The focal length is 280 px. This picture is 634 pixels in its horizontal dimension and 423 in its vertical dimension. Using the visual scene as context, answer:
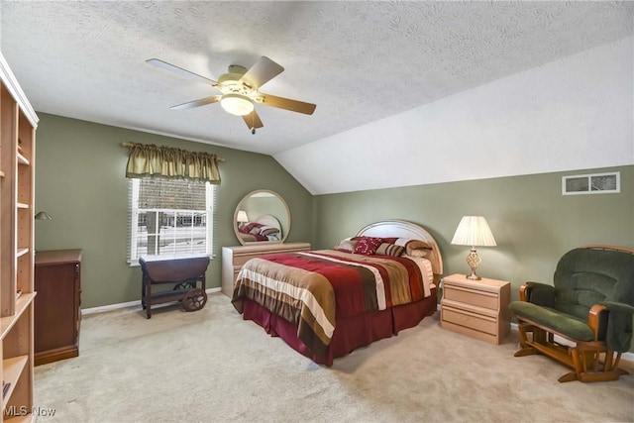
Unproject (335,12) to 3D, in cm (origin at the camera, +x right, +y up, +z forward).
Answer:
(11, 120, 169)

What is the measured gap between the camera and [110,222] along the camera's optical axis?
380 cm

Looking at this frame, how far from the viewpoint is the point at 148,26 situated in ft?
5.96

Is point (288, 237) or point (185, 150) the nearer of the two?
point (185, 150)

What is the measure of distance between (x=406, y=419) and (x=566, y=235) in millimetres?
2575

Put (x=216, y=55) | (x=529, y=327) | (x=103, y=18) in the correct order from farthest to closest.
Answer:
1. (x=529, y=327)
2. (x=216, y=55)
3. (x=103, y=18)

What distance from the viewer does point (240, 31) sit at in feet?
6.09

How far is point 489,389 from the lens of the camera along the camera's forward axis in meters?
2.09

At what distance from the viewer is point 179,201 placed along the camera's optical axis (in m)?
4.36

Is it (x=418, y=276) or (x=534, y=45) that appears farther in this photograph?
(x=418, y=276)

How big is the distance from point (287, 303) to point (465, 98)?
2713 millimetres

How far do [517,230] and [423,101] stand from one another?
1.86 meters

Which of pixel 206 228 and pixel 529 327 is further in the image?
pixel 206 228

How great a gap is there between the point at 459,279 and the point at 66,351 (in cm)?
398

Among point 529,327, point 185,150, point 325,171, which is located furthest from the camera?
point 325,171

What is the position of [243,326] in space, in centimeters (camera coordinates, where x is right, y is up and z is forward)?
(-86, -134, 327)

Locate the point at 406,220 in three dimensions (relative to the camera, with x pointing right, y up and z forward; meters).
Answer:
(1.41, -0.14, 4.40)

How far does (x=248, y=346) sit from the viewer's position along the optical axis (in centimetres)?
278

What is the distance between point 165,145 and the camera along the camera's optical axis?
4223 millimetres

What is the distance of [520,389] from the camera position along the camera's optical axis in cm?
209

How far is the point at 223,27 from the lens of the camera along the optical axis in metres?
1.81

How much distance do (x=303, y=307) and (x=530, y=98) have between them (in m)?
2.80

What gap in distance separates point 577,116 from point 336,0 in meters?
2.46
